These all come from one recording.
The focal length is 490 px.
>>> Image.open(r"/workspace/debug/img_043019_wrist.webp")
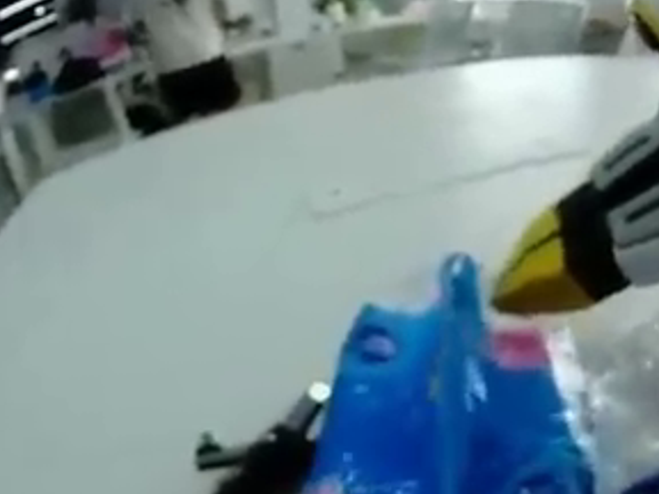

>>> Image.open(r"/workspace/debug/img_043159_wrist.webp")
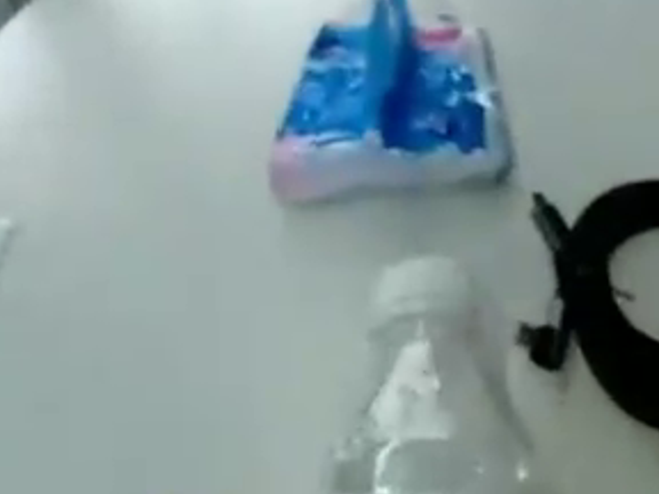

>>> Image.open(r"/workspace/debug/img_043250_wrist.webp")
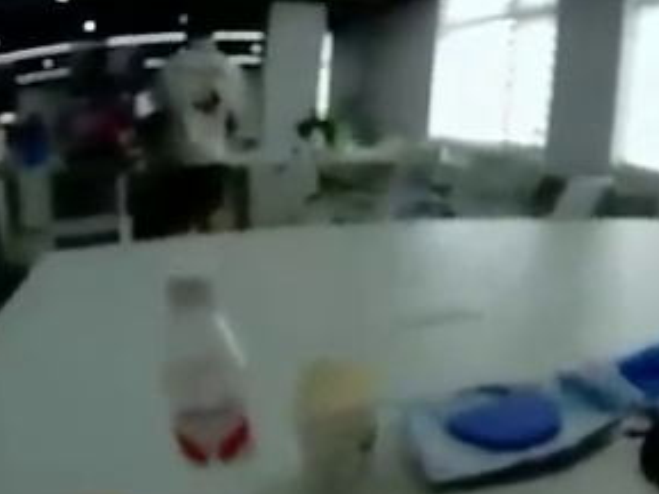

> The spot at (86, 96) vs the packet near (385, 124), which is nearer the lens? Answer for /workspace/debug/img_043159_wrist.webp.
Of the spot at (86, 96) and the packet near (385, 124), the camera is closer to the packet near (385, 124).
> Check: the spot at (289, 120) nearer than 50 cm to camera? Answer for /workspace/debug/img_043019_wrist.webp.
No.
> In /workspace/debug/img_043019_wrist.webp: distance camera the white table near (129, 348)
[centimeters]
The distance from the camera to the white table near (129, 348) is 29.3 cm.
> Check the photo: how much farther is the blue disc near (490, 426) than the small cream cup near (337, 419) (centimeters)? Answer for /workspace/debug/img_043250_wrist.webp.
The depth of the blue disc near (490, 426) exceeds that of the small cream cup near (337, 419) by 6.8 cm.
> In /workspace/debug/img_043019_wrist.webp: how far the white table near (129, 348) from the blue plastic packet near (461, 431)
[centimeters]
Between the white table near (129, 348) and the blue plastic packet near (461, 431), the distance is 23.4 cm.
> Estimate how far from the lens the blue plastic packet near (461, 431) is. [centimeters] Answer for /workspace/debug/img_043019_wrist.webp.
The z-distance from the camera to the blue plastic packet near (461, 431) is 13.3 cm.
